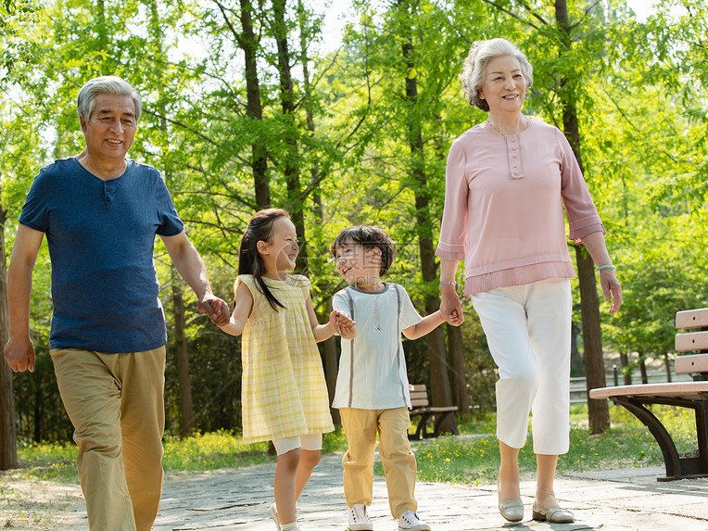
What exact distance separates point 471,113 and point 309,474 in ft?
25.2

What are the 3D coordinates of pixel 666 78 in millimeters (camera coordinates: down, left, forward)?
(-2596, -4337, 11059)

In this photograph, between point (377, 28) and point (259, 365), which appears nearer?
point (259, 365)

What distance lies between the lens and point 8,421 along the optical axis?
11.7 metres

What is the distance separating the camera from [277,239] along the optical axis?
4.52 meters

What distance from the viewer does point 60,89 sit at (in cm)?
1150

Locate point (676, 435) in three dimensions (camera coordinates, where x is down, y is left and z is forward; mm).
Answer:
(2012, -3831, 9461)

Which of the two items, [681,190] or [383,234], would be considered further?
[681,190]

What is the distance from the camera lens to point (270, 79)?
12326 mm

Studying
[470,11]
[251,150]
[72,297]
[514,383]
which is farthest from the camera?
[251,150]

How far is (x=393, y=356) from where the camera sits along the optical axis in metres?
4.35

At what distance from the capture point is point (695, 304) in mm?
22360

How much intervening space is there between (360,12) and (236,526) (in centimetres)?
1081

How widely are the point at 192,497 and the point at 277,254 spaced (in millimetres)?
3793

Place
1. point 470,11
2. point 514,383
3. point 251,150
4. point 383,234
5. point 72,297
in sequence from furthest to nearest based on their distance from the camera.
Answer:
point 251,150, point 470,11, point 383,234, point 514,383, point 72,297

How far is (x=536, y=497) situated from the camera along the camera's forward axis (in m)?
3.95

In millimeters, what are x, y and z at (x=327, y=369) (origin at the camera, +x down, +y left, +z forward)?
(1797, 458, 13762)

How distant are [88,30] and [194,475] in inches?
256

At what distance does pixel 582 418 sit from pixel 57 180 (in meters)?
18.7

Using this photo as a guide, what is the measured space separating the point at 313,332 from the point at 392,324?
449 mm

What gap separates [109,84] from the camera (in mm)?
3411

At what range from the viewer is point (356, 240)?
14.8 ft

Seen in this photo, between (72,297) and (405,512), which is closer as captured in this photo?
(72,297)
